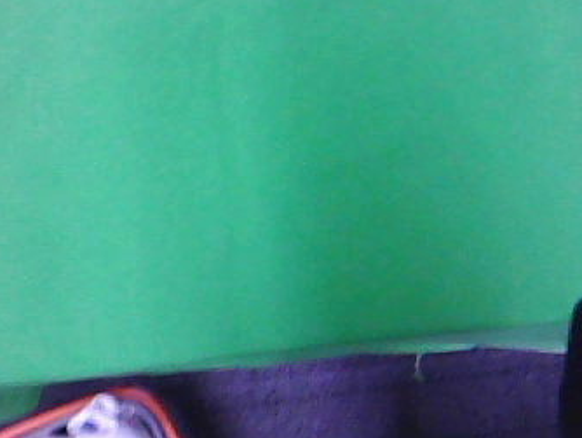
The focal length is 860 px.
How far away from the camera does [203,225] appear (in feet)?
1.08

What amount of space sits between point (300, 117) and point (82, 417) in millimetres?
142

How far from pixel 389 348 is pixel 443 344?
0.79 inches

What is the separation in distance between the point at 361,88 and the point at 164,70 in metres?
0.08

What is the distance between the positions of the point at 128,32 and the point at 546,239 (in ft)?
0.59

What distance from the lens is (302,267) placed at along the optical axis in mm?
327

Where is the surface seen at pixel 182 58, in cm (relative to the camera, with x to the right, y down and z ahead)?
(-4.3, -6.4, 33.7)

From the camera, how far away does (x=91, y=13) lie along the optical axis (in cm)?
34.0

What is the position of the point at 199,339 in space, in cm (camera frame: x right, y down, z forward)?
(-3.4, 4.5, 32.5)

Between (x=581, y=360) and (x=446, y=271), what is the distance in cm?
20.6

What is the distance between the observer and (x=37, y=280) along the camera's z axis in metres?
0.33

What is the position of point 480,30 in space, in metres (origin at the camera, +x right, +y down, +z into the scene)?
(0.073, -0.073, 0.334)

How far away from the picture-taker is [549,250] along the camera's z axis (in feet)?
1.06

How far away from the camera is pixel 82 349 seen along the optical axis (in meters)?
0.33

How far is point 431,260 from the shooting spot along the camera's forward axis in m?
0.33

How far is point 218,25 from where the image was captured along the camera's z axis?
338 millimetres

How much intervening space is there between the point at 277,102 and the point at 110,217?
7.9 cm

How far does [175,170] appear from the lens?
332 millimetres
